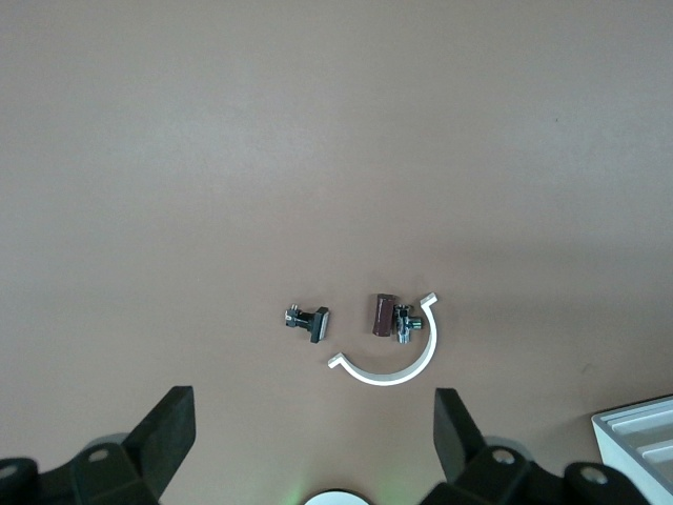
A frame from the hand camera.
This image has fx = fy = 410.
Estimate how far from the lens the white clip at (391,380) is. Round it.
64 cm.

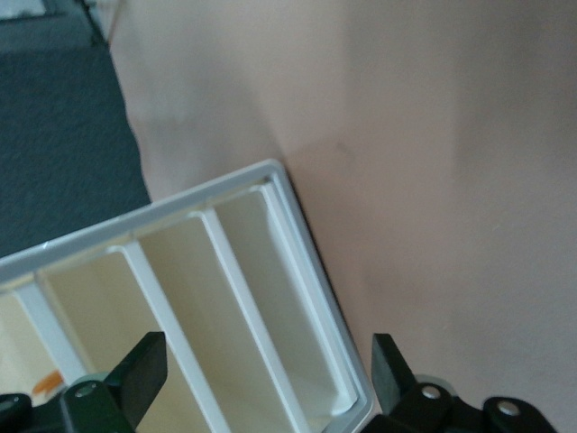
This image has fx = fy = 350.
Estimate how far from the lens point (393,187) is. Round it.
26 cm.

